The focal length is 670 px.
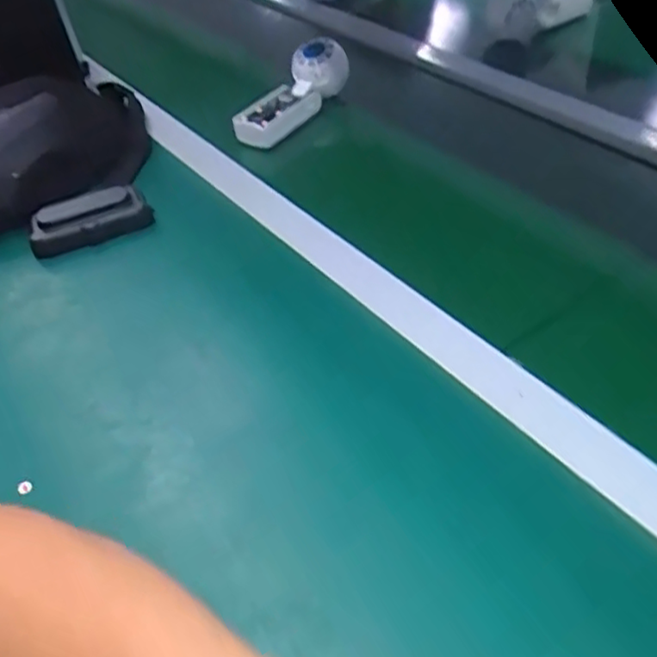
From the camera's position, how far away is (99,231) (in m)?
0.607

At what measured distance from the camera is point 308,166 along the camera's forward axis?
2.640 ft

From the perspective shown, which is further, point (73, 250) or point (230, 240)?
point (230, 240)

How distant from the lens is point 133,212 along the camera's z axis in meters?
0.614

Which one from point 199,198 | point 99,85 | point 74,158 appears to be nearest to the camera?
point 74,158

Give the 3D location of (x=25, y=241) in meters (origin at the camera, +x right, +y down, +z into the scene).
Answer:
(-0.272, -0.078, 0.599)

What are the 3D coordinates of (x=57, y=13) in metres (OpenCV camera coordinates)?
(-0.306, -0.356, 0.755)

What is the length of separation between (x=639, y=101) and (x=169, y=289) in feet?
2.948

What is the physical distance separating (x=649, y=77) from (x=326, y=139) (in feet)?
2.113

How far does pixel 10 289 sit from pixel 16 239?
0.151 feet

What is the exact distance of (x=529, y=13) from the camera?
87.3 cm

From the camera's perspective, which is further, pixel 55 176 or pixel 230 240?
pixel 230 240

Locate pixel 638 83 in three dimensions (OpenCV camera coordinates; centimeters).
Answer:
(51.6, -40.9, 111.2)

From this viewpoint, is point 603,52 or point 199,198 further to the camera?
point 603,52

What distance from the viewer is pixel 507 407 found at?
16.81 inches

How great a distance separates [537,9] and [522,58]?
64 millimetres

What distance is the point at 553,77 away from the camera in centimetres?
98.6

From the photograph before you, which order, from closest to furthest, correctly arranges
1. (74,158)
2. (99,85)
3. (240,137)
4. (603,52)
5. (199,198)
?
(74,158)
(199,198)
(240,137)
(99,85)
(603,52)

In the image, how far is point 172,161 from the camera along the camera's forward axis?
706mm

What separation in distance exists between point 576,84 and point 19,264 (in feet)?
2.988

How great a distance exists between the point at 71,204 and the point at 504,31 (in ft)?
1.979

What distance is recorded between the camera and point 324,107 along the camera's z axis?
78.3 cm

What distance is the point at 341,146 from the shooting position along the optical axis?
0.833 metres
